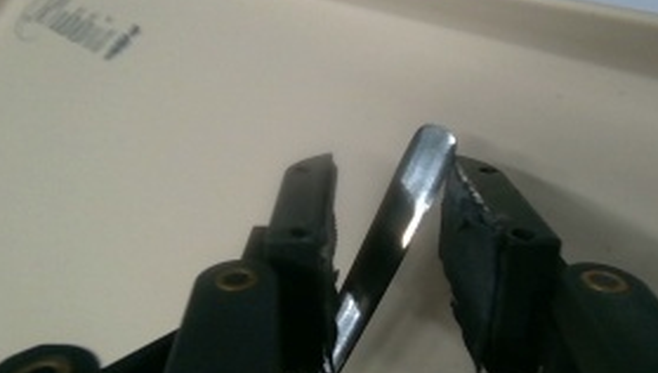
* **camera proximity the spot at pixel (187, 145) vs the spot at pixel (630, 72):** The spot at pixel (630, 72).
* **the spot at pixel (163, 251) or the spot at pixel (508, 31) farther away:** The spot at pixel (163, 251).
* **more distant: the spot at pixel (225, 312) or the spot at pixel (446, 234):** The spot at pixel (446, 234).
* **Euclidean distance the spot at pixel (163, 251) to the spot at pixel (446, 234):** 4 inches.
